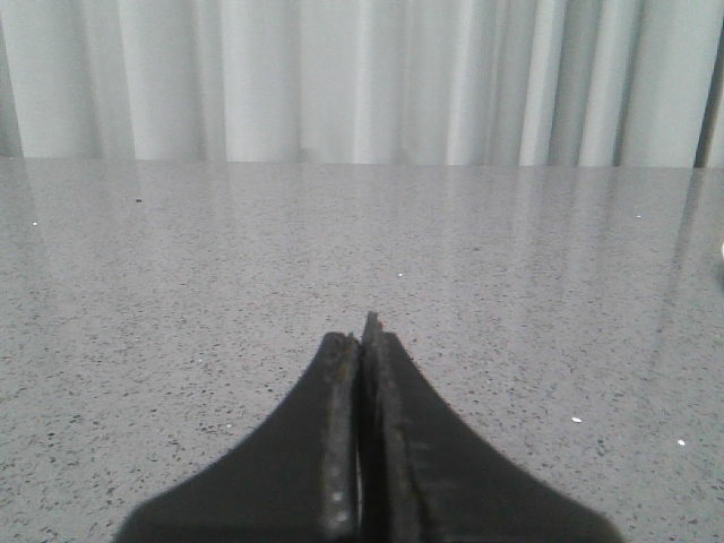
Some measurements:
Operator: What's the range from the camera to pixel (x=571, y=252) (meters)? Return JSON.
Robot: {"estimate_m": 0.462}
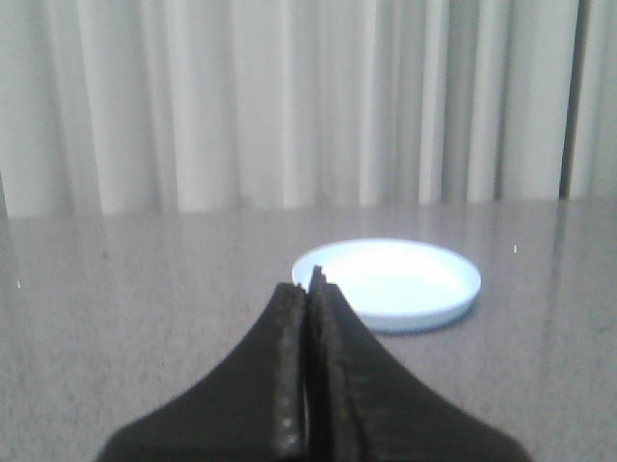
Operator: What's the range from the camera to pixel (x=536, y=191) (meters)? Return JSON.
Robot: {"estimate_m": 0.832}
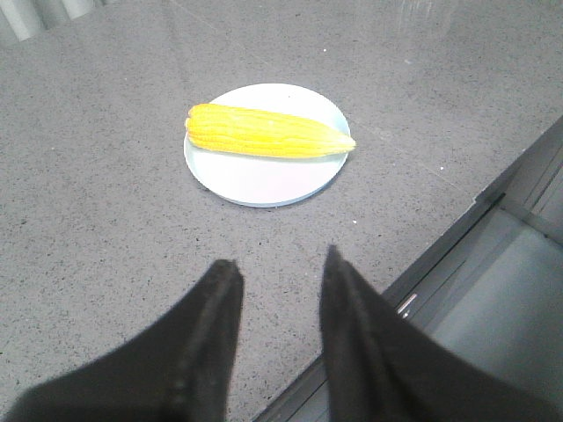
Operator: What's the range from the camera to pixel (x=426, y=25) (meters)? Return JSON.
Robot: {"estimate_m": 0.630}
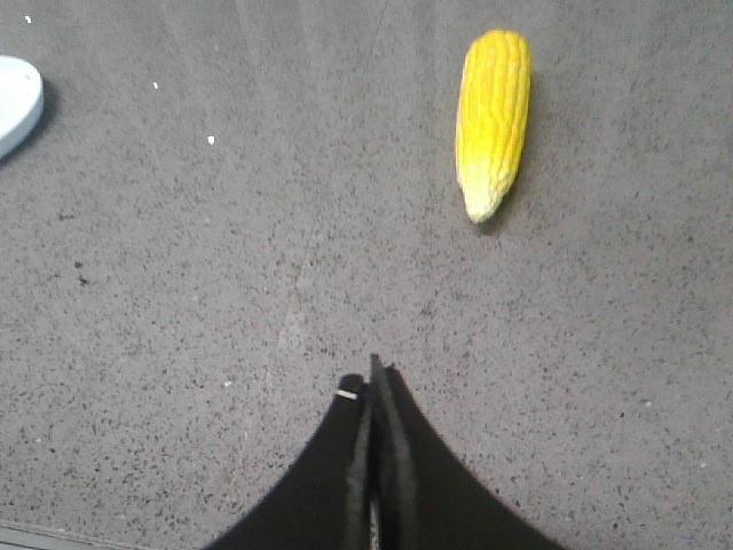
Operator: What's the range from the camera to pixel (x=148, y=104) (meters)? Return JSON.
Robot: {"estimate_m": 0.502}
